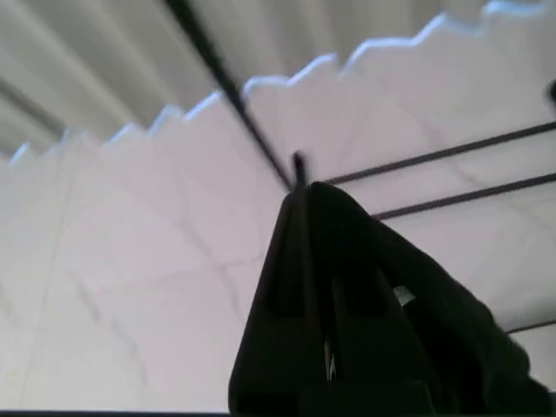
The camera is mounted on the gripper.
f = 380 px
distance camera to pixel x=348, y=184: 107.1 cm.
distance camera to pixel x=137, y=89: 132.4 cm.
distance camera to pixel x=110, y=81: 125.7 cm.
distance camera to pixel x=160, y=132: 140.6 cm.
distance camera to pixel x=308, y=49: 125.1 cm.
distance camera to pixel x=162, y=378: 98.3 cm.
